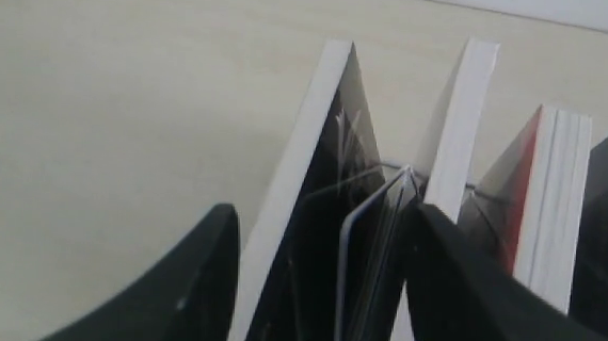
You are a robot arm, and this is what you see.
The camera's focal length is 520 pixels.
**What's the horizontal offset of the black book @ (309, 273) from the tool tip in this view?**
Left: 0.6 centimetres

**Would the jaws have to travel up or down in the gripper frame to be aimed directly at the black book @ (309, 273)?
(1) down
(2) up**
(1) down

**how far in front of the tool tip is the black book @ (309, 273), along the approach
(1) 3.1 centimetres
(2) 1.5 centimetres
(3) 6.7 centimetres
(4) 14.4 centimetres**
(3) 6.7 centimetres

